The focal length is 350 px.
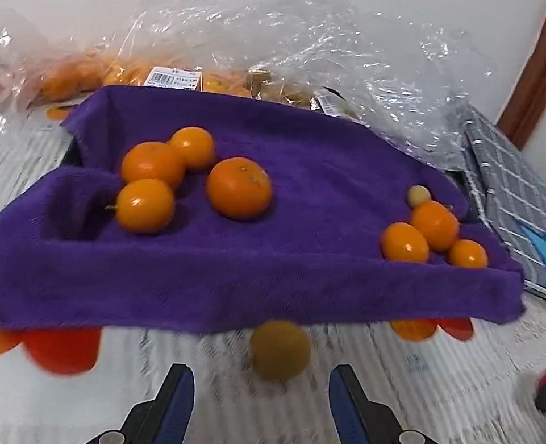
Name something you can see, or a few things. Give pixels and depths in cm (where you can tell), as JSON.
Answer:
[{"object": "tiny pale fruit", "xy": [419, 194]}, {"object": "dull yellow fruit", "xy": [279, 349], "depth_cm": 14.2}, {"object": "purple towel", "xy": [210, 282], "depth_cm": 14.9}]

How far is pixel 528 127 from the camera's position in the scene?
1.882 feet

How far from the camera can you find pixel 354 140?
0.352 metres

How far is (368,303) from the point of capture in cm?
18.6

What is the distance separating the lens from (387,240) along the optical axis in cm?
23.0

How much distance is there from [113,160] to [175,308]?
13.7 centimetres

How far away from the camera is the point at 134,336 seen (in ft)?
0.479

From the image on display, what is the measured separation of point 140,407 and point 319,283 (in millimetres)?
108

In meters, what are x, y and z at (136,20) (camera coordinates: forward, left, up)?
(0.337, 0.153, 0.242)

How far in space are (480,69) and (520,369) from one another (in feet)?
1.036

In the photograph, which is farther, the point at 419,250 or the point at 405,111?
the point at 405,111

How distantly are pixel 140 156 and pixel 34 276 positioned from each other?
10.3cm

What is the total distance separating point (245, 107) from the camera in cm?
31.4

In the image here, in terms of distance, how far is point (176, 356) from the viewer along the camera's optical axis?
145 millimetres

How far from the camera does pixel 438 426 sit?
0.150 m

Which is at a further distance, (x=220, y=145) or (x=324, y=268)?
(x=220, y=145)

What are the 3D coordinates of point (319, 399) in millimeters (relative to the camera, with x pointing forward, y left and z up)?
(148, -23, -83)

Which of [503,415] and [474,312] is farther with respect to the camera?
[474,312]
